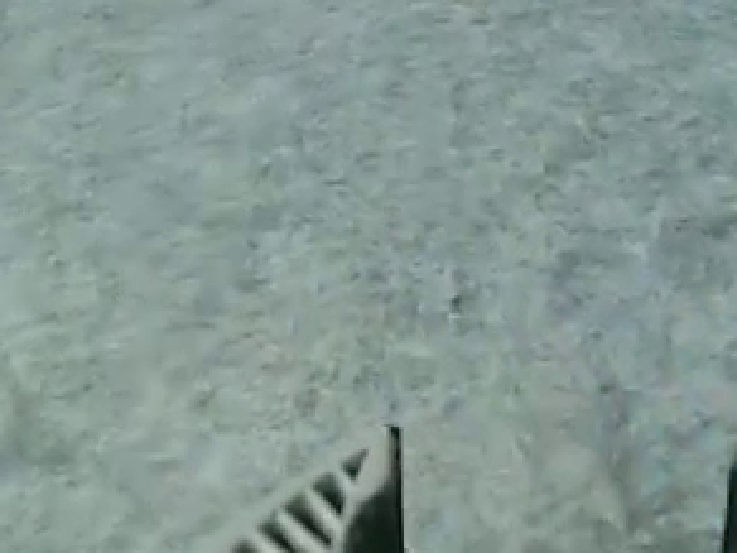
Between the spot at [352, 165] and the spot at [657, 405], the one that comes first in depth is the spot at [657, 405].
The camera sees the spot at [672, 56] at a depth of 298 millimetres.
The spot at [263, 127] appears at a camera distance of 325 millimetres.
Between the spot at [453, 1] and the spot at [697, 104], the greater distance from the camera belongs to the spot at [453, 1].
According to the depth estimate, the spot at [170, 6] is 370 millimetres from the camera.
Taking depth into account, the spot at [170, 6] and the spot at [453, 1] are 93 millimetres apart.
